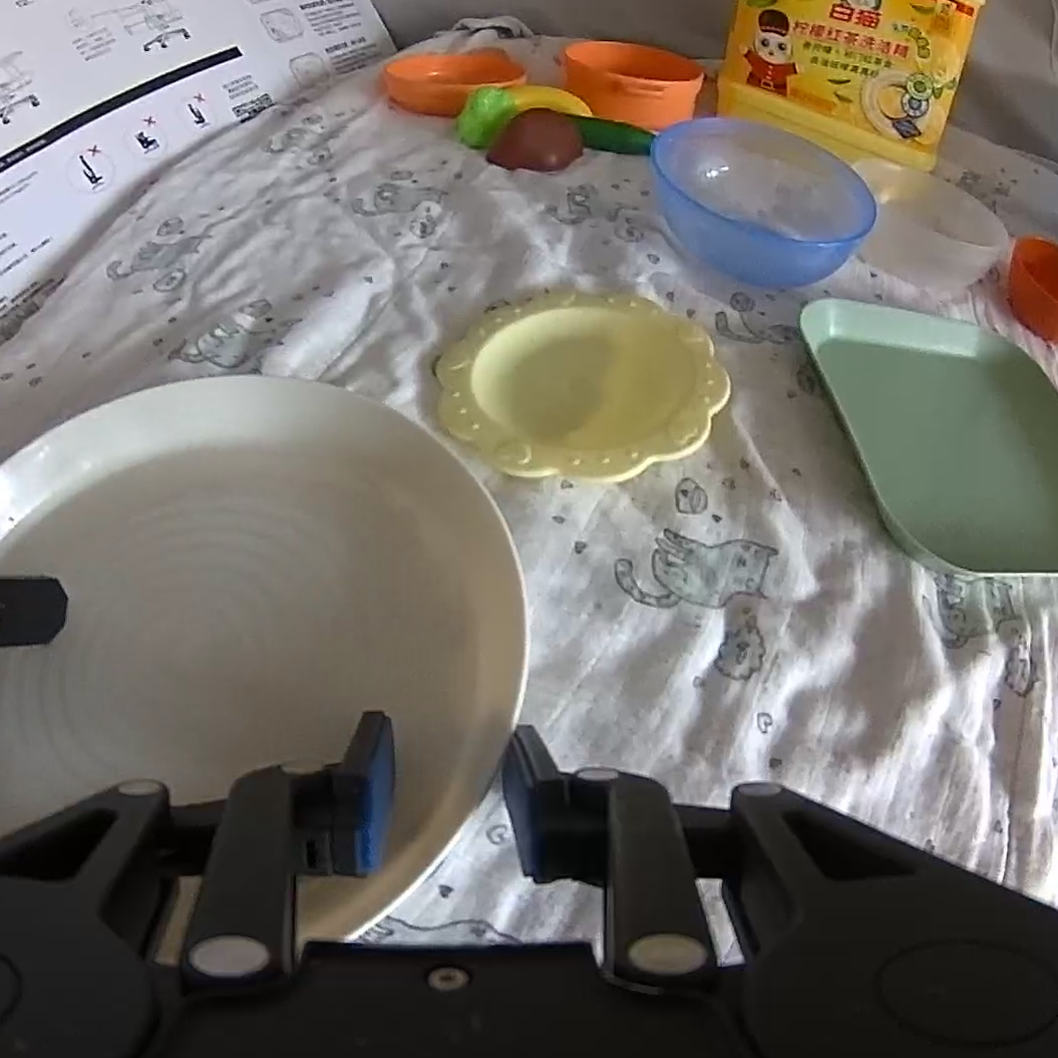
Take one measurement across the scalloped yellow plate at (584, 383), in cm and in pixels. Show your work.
Actual size: about 10.1 cm
Edge pixels: (434, 378), (730, 395)
Apparent size = sqrt((730 - 434)^2 + (395 - 378)^2) = 296 px
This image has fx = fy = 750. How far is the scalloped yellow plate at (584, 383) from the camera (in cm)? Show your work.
Depth = focal length * actual size / apparent size = 750 * 10.1 / 296 = 25.6 cm
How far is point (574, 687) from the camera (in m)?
0.189
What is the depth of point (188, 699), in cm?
17.3
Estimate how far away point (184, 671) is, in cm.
17.7
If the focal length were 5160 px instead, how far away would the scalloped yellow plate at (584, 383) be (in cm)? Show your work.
Depth = focal length * actual size / apparent size = 5160 * 10.1 / 296 = 176.1 cm
